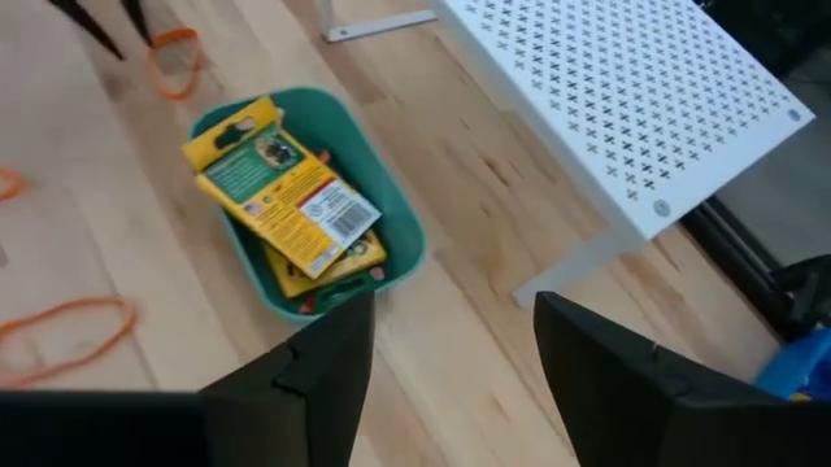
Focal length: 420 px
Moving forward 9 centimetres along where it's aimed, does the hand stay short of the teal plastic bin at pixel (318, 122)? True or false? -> True.
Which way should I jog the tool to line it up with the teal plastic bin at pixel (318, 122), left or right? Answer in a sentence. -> The side of the gripper that the teal plastic bin at pixel (318, 122) is on is the left.
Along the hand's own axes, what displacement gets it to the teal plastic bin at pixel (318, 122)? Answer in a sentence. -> In the end effector's own frame, reaching the teal plastic bin at pixel (318, 122) takes a move of 8.3 centimetres to the left, 2.5 centimetres up and 22.6 centimetres forward.
